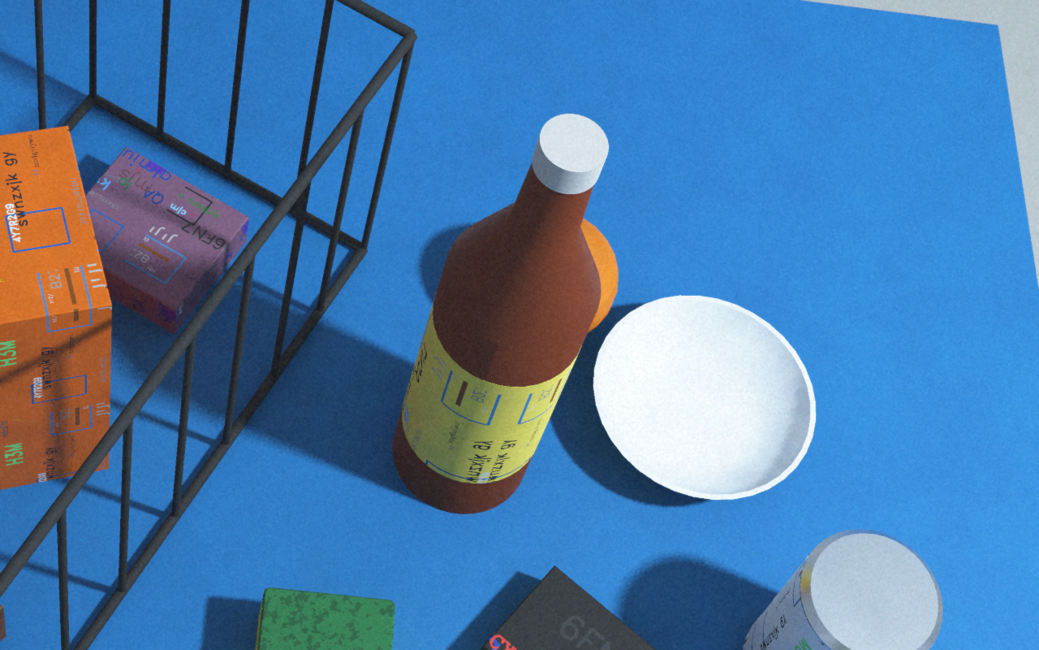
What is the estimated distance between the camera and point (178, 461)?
97.1cm

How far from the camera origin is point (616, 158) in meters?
1.207

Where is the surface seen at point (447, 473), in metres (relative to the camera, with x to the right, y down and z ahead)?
(-0.038, 0.078, 1.029)

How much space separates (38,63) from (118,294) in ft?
0.436

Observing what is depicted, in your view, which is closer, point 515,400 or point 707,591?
point 515,400

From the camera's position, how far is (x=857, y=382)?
3.802 feet

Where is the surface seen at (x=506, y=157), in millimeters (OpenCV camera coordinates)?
(-8, -102, 1191)

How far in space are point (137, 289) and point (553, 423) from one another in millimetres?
243

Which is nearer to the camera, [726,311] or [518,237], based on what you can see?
[518,237]

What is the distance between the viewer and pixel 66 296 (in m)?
0.890

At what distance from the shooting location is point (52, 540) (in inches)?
40.02

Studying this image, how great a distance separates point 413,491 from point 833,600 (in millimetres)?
241

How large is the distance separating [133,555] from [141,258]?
0.546ft

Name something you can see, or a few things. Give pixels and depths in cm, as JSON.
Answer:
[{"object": "box", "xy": [161, 238], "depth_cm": 108.6}, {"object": "bowl", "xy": [704, 397], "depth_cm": 112.9}]

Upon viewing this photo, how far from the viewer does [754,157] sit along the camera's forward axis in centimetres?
122.7

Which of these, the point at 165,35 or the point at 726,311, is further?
the point at 726,311

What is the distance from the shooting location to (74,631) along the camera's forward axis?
0.995 m

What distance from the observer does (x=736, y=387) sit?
3.728 feet
